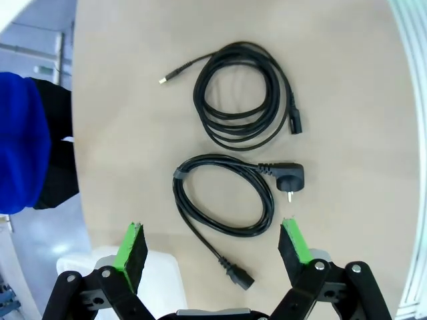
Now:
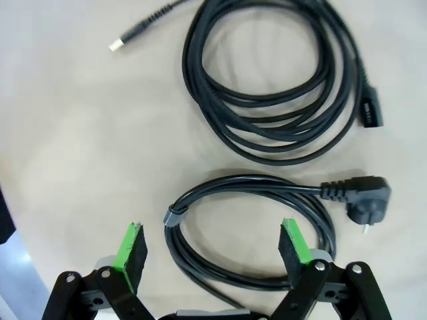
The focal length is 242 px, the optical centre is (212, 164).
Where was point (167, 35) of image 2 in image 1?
[189, 79]
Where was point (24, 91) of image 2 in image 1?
[105, 96]
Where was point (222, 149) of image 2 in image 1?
[210, 141]
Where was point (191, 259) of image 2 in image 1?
[185, 203]
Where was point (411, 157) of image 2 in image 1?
[335, 157]
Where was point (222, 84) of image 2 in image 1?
[212, 107]
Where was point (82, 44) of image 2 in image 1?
[144, 77]
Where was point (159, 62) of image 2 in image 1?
[183, 92]
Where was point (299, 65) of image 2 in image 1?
[255, 98]
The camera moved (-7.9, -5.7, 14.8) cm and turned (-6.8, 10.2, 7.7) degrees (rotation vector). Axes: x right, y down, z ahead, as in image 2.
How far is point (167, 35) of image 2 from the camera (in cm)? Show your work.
Same point in image 1: (189, 79)
Lens distortion: too large to triangulate
Estimated depth ≈ 16.7 cm
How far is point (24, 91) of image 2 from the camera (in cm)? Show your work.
Same point in image 1: (105, 96)
Lens distortion: too large to triangulate
Estimated depth ≈ 18.9 cm
